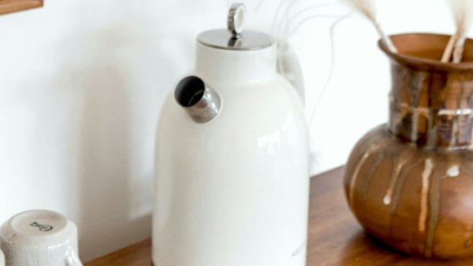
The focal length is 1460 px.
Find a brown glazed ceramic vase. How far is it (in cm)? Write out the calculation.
Pixel: (434, 154)
Edges: (429, 255), (439, 34)
Apparent size = sqrt((439 - 429)^2 + (255 - 34)^2) = 221 px
Real size: about 20.9 cm
Distance from the camera = focal length * real size / apparent size = 1460 * 20.9 / 221 = 138.1 cm
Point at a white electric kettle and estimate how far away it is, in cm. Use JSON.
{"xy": [233, 173], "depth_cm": 125.0}
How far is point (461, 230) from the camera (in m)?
1.370
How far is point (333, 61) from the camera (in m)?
1.610
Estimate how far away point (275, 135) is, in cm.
125.9
